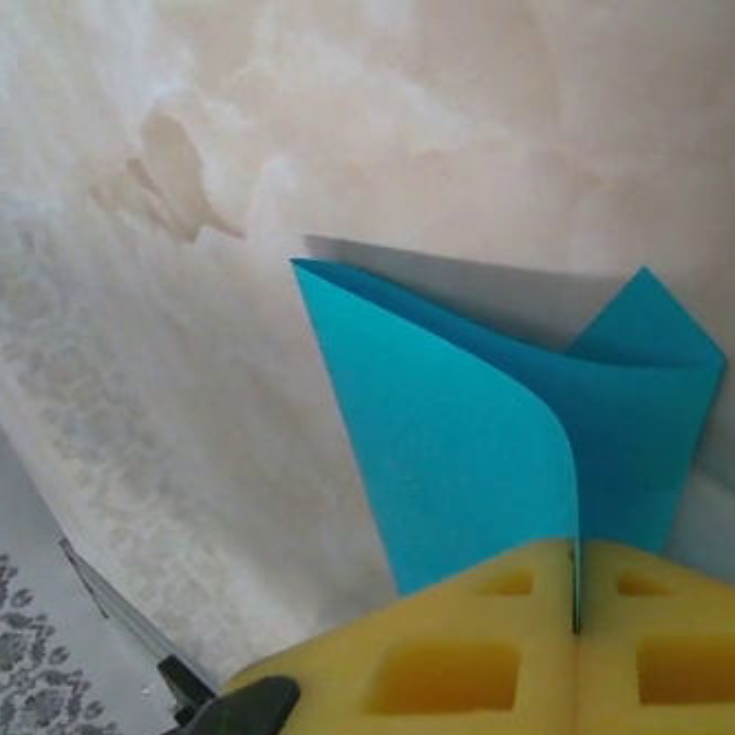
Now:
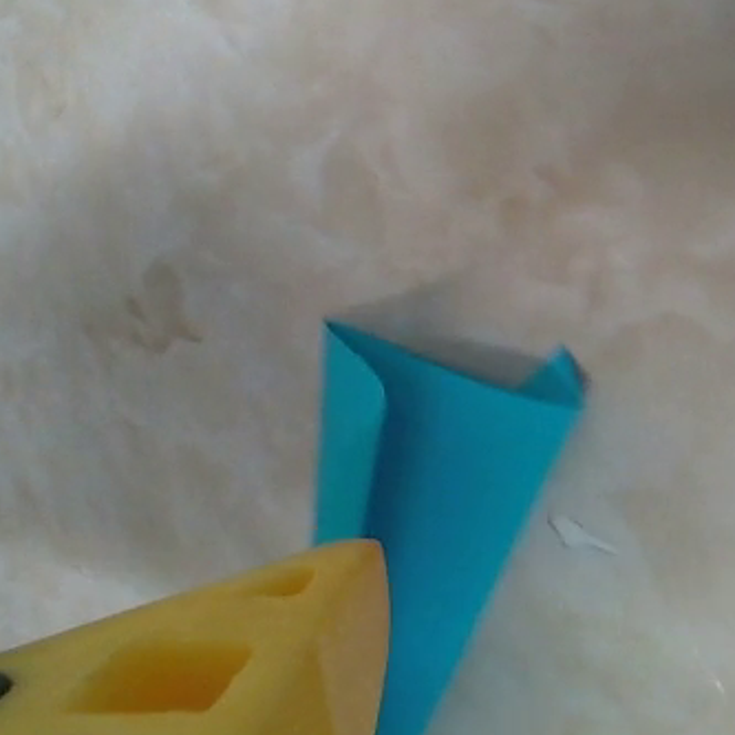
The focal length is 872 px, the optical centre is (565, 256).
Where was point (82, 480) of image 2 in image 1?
[137, 366]
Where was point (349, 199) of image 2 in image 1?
[466, 18]
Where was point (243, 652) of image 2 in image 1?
on the gripper
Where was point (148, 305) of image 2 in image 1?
[158, 172]
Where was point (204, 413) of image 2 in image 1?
[263, 330]
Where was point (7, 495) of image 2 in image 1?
[67, 360]
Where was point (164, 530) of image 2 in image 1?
[242, 448]
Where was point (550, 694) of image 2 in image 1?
out of view
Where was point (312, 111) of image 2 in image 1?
out of view
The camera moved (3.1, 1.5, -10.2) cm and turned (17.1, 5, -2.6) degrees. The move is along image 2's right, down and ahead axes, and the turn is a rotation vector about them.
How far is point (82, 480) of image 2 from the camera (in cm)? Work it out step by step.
Same point in image 1: (137, 366)
Lens distortion: small
Corrected for the turn = (137, 366) rotated by (-17.1, -5, 2.6) degrees = (-17, 638)
Shift in y = 638 - 480 = 158 px
Pixels from centre = 638 - 256 = 382 px
Depth = (focal length * move down - pixels from centre * move ahead) / shift = (872 * 1.5 - 382 * (-10.2)) / 158 = (1308 - (-3896.4)) / 158 = 5204.4 / 158 = 32.9 cm
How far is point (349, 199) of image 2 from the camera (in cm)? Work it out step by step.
Same point in image 1: (466, 18)
Lens distortion: small
Corrected for the turn = (466, 18) rotated by (-17.1, -5, 2.6) degrees = (397, 277)
Shift in y = 277 - 199 = 78 px
Pixels from centre = 277 - 256 = 21 px
Depth = (focal length * move down - pixels from centre * move ahead) / shift = (872 * 1.5 - 21 * (-10.2)) / 78 = (1308 - (-214.2)) / 78 = 1522.2 / 78 = 19.5 cm
